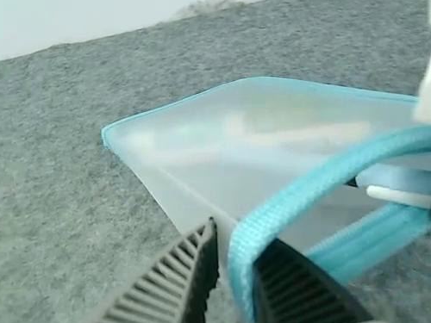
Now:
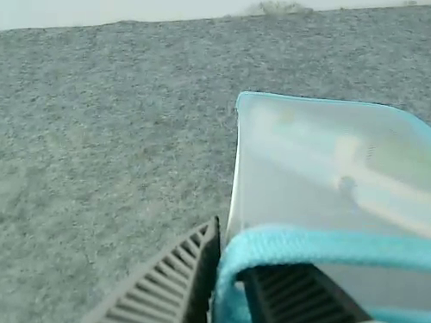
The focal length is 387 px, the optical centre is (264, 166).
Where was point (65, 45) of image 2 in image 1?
out of view
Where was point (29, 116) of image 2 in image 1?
out of view
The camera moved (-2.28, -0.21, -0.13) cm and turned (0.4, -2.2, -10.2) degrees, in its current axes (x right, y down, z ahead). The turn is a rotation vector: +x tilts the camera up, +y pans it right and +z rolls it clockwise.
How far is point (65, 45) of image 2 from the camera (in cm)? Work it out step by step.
Match in image 1: out of view, so can't triangulate
Estimated depth ~ 33.1 cm
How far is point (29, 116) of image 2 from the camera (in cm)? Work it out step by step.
Match in image 1: out of view, so can't triangulate
Estimated depth ~ 27.3 cm
